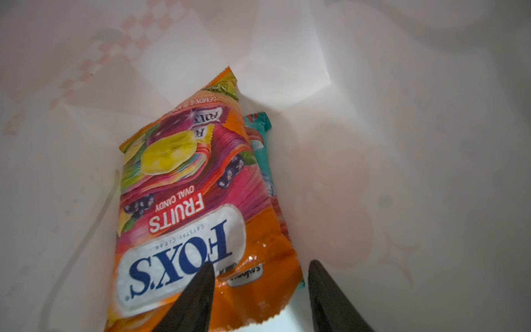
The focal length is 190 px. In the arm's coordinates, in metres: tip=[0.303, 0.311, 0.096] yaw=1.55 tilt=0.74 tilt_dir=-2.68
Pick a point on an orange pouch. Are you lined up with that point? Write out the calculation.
Orange pouch: pixel (198, 215)
Going straight down, the gripper lands at: (259, 271)
Error right in the picture ~ -0.042 m
Error up in the picture ~ 0.025 m
Picture right, in the arm's axes = (cos(yaw), sin(yaw)) = (cos(1.55), sin(1.55)) = (0.021, 1.000)
Picture up, in the arm's axes = (-sin(yaw), cos(yaw)) = (-1.000, 0.021)
Move = error right * picture right + error up * picture up = -0.042 * (0.021, 1.000) + 0.025 * (-1.000, 0.021) = (-0.026, -0.041) m
Goal = tip + move = (0.303, 0.311) + (-0.026, -0.041) = (0.277, 0.270) m
Distance to move = sqrt((-0.026)**2 + (-0.041)**2) = 0.049 m
Lined up (within 0.02 m)? 0.049 >= 0.02, so no
